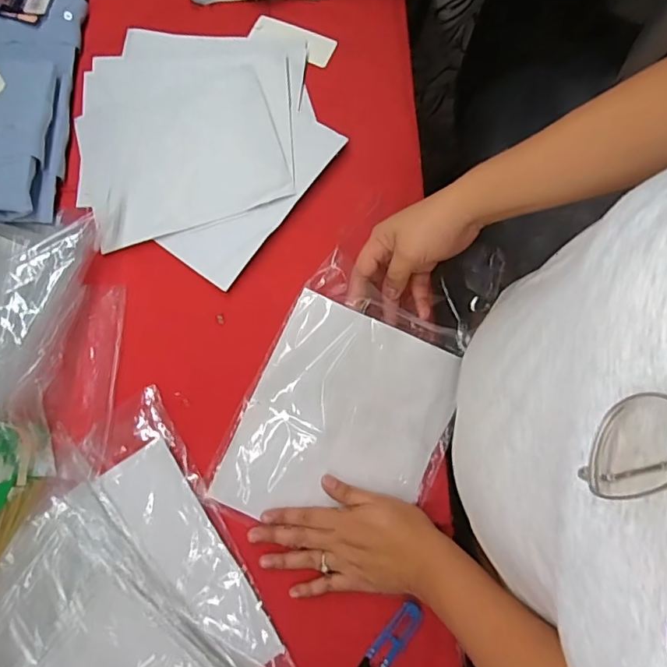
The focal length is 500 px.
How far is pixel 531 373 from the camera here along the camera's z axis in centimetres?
32.9

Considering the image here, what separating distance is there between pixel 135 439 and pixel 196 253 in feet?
0.761

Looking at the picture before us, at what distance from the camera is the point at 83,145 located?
62.1 cm

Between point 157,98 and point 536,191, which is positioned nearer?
point 536,191

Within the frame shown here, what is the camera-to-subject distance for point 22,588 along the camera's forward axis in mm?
496

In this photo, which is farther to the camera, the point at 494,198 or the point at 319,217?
the point at 319,217

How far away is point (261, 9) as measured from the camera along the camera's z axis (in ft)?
2.237

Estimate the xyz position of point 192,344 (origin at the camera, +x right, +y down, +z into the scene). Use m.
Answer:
(-0.170, 0.013, 0.584)

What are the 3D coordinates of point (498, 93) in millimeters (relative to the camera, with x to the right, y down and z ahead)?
(440, -649, 1349)

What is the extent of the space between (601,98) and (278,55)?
1.421 ft

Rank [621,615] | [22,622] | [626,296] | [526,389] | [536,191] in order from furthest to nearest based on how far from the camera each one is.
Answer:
[22,622], [536,191], [526,389], [626,296], [621,615]

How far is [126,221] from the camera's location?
23.76 inches

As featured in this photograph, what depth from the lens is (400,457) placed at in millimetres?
561

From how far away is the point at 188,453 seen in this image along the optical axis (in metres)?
0.552

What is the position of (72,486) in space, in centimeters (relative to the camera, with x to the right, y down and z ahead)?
(-29.4, 17.2, 54.4)

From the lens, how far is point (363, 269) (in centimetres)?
51.2

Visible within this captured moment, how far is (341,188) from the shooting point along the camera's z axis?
24.68 inches

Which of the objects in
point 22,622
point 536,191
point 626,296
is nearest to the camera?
point 626,296

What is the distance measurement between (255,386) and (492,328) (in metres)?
0.253

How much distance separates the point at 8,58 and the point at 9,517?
21.99 inches

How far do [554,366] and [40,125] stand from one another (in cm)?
61.3

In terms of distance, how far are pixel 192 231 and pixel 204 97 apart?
0.186 m
